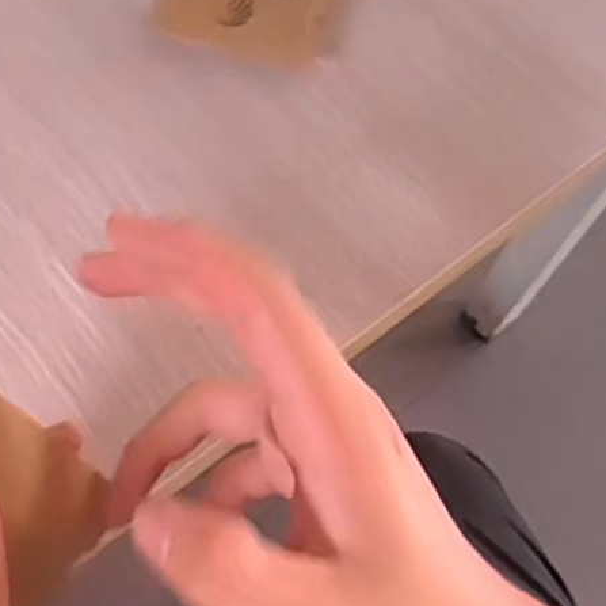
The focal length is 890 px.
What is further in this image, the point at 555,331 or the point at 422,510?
the point at 555,331

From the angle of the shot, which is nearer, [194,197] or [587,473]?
[194,197]

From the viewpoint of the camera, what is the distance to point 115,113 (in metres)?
0.371

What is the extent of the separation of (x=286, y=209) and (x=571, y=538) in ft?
3.498

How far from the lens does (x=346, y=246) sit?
1.166ft

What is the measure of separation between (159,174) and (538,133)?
0.519 feet

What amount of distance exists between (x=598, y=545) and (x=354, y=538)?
1.152 meters

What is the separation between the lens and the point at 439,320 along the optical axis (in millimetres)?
1110

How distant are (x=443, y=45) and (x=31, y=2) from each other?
0.181 meters

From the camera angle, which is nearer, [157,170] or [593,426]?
[157,170]

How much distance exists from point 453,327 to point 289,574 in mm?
928

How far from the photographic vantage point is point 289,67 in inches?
14.99

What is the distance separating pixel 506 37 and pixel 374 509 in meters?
0.258

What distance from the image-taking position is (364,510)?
219 mm

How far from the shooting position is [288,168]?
0.367 metres

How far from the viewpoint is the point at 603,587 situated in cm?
126.0

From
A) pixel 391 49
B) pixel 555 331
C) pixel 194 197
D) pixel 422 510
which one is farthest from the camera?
pixel 555 331

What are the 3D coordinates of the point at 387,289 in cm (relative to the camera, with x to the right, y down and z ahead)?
(3.1, -0.4, 35.0)

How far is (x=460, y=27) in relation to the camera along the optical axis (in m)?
0.405

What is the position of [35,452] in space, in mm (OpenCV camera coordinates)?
(-74, 41, 237)

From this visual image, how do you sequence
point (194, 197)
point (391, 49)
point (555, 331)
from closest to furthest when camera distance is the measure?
point (194, 197)
point (391, 49)
point (555, 331)

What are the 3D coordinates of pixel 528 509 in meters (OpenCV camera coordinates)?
(0.320, 0.299, 1.300)

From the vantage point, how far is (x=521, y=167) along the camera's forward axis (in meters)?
0.381
